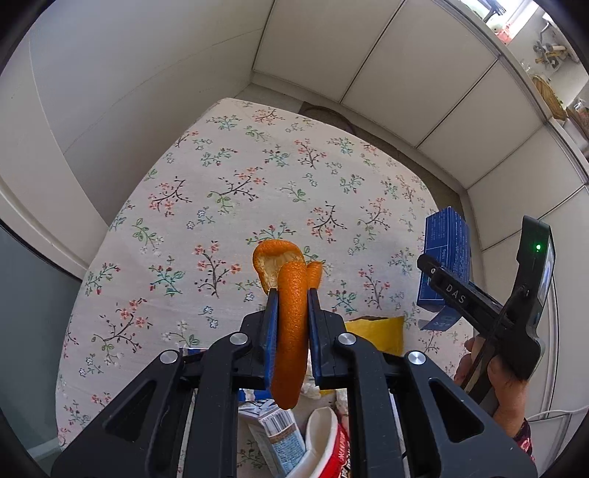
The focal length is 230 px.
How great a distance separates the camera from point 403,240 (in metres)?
0.331

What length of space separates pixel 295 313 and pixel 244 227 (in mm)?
173

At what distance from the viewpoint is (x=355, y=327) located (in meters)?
0.233

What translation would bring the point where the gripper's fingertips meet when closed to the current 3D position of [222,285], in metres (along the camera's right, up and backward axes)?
(-0.074, -0.012, -0.094)

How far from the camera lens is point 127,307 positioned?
178 millimetres

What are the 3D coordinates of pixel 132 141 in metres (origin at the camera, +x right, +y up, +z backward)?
(-0.317, 0.193, -0.329)

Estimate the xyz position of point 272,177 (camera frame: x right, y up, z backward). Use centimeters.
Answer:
(-2.9, 8.4, -29.5)

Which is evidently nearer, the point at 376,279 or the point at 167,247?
the point at 167,247

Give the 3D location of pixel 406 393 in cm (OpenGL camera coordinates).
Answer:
(3.5, -4.8, -5.3)

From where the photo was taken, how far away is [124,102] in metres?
0.250

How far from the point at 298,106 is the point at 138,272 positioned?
90.5cm

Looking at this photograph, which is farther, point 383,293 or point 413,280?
point 413,280

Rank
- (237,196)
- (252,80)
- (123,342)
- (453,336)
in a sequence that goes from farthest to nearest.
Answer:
(252,80) → (453,336) → (237,196) → (123,342)

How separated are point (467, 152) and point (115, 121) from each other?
1.232 metres

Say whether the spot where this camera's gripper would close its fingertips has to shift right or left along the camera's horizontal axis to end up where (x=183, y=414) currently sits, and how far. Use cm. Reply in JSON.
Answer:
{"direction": "left", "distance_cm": 3.4}

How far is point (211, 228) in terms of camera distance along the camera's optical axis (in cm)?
24.3

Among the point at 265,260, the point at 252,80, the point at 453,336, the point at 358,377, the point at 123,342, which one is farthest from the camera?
the point at 252,80

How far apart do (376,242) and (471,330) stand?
11.22 inches

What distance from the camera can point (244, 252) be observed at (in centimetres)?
24.7

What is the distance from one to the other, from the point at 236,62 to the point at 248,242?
0.700 m

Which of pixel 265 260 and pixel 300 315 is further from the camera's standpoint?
pixel 265 260

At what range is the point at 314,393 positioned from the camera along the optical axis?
0.651 feet

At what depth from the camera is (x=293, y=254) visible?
0.454 feet

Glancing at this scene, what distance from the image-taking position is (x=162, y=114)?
38.3cm

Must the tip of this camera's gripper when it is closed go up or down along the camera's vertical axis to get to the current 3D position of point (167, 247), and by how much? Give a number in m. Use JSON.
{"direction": "up", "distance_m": 0.027}

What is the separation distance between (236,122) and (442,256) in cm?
34.6

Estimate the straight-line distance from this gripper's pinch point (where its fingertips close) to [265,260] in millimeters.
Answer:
30
